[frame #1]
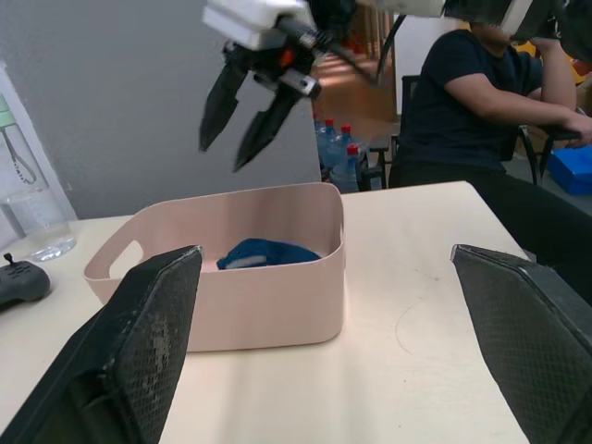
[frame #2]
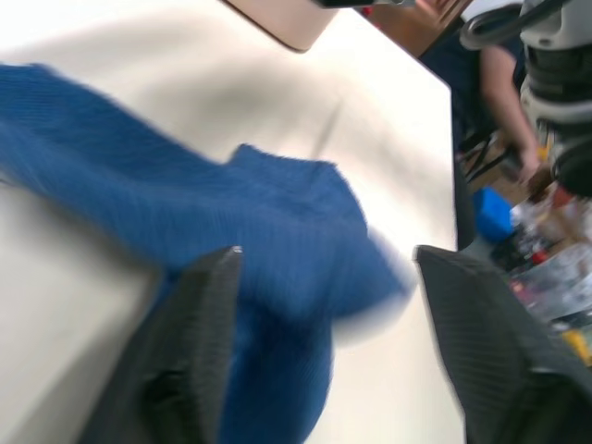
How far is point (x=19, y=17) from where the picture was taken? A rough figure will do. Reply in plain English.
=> Approximately 19 cm.
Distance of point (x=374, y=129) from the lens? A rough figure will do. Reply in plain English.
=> The depth is 33 cm.
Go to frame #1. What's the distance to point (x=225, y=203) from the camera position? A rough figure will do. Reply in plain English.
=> About 44 cm from the camera.
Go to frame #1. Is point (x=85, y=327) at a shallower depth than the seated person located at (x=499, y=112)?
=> yes
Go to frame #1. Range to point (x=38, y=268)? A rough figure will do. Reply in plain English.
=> The camera is 49 cm from point (x=38, y=268).
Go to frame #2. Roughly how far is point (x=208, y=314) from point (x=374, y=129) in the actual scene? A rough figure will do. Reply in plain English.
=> Looks like 30 cm.
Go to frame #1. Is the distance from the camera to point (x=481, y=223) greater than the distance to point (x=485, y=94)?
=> no
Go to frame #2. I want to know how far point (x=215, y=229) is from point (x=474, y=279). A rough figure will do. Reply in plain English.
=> ~8 cm
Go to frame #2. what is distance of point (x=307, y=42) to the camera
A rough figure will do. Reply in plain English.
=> Looks like 36 cm.
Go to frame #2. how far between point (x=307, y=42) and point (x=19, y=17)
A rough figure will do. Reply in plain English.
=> I get 24 cm.
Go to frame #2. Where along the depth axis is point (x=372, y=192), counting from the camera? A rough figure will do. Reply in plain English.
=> I'd say 26 cm.
